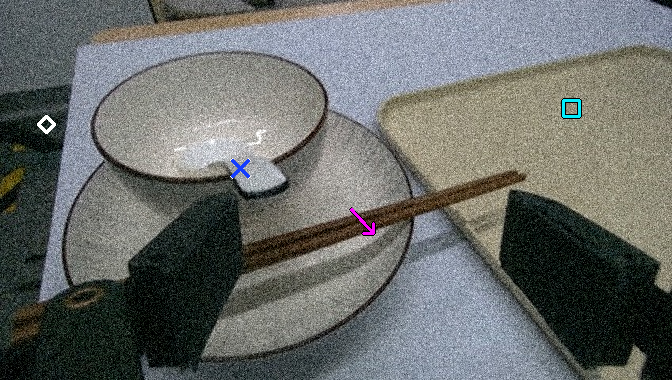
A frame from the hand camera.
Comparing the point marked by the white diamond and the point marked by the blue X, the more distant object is the point marked by the white diamond.
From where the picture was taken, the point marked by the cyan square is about 32 centimeters away.
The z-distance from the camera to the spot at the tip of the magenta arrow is 20 centimeters.
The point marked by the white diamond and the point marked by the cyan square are 152 centimeters apart.
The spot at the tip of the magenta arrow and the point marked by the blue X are 10 centimeters apart.
